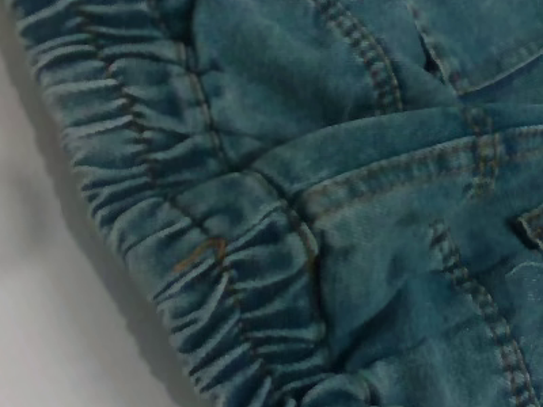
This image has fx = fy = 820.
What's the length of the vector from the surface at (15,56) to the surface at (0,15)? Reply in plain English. From the surface at (15,56) to the surface at (0,15) it is 1.5 cm.
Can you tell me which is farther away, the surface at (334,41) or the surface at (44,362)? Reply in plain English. As for the surface at (334,41) and the surface at (44,362), the farther away is the surface at (334,41).
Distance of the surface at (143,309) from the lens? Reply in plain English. The surface at (143,309) lies at roughly 26.5 cm from the camera.
